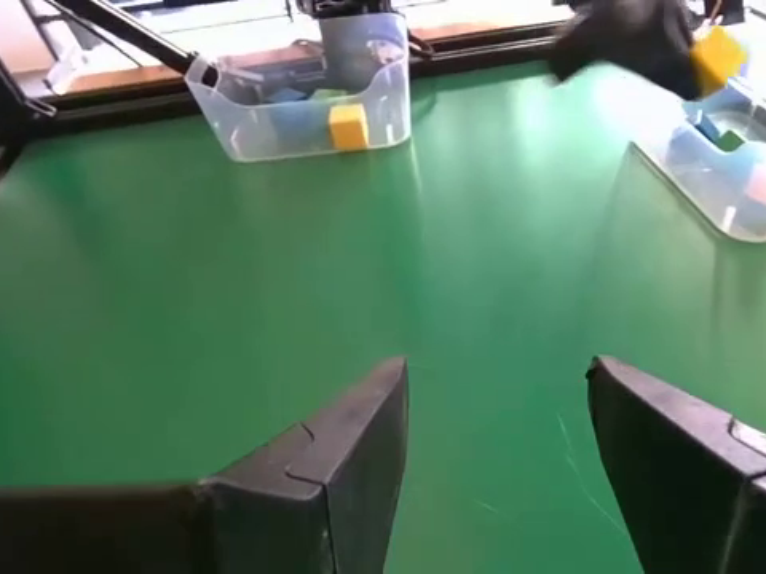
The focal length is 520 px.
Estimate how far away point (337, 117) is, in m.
0.486
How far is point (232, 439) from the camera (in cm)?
29.2
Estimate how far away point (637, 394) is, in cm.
8.5
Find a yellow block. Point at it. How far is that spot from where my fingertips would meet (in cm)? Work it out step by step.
Where the fingertips would meet: at (509, 378), depth ≈ 10.9 cm
Yellow block: at (348, 126), depth ≈ 49.6 cm
Forward = object depth − fingertip depth = 49.6 − 10.9 = 38.7 cm
Right of the fingertips ≈ -11.5 cm
Down from the fingertips ≈ -17.3 cm
Straight-line distance = √(forward² + right² + down²) = √(38.7² + (-11.5)² + (-17.3)²) = 43.9 cm
